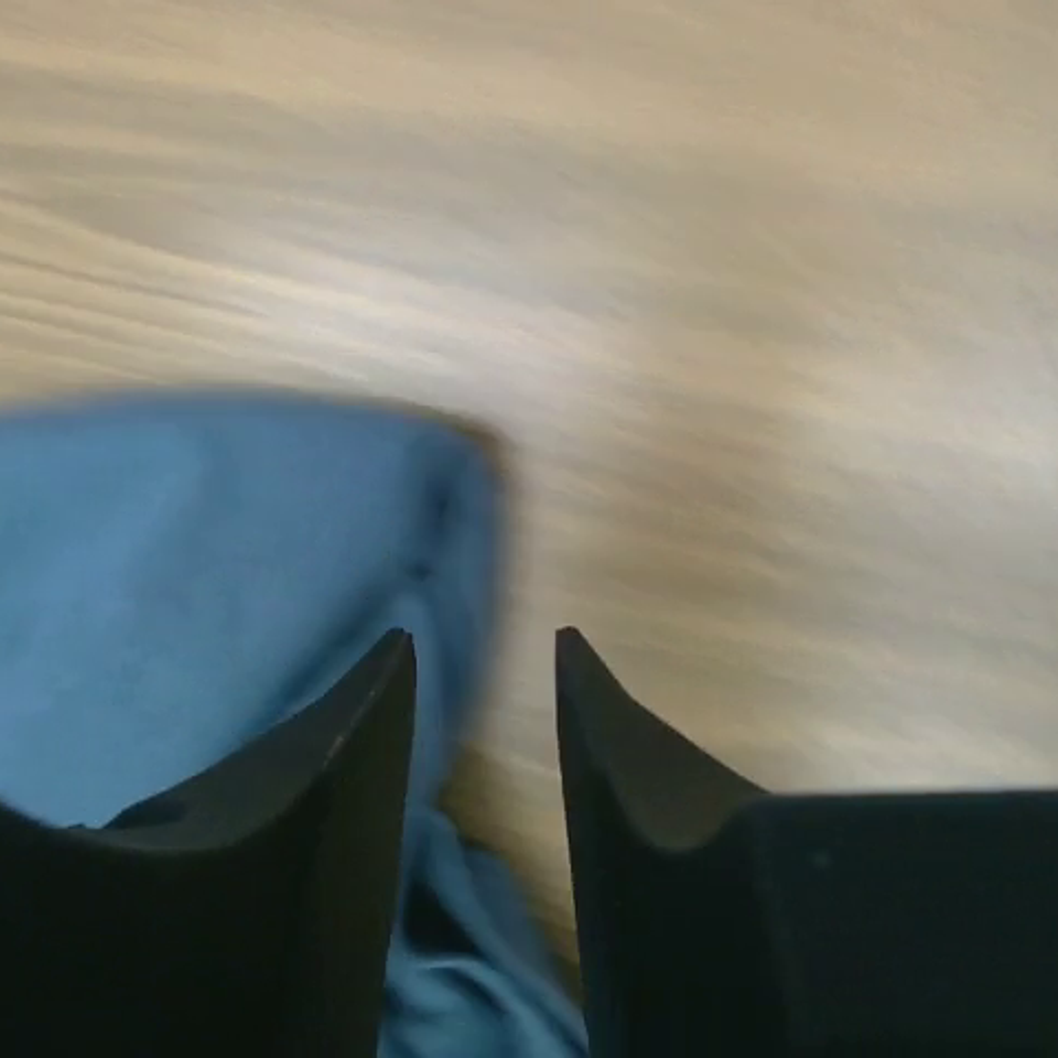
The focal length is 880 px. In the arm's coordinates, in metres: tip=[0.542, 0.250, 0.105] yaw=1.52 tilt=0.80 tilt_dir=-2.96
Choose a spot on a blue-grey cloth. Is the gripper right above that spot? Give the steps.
Blue-grey cloth: pixel (65, 605)
Going straight down, the gripper lands at: (561, 584)
Gap right in the picture ≈ -0.131 m
Gap up in the picture ≈ -0.006 m
Picture right, in the arm's axes = (cos(yaw), sin(yaw)) = (cos(1.52), sin(1.52)) = (0.051, 0.999)
Picture up, in the arm's axes = (-sin(yaw), cos(yaw)) = (-0.999, 0.051)
Move = gap right × picture right + gap up × picture up = -0.131 × (0.051, 0.999) + (-0.006) × (-0.999, 0.051) = (-0.001, -0.131) m
New position = tip + move = (0.542, 0.250) + (-0.001, -0.131) = (0.541, 0.119) m
Length of the move = √((-0.001)² + (-0.131)²) = 0.131 m
Lined up (within 0.02 m)? 0.131 ≥ 0.02, so no
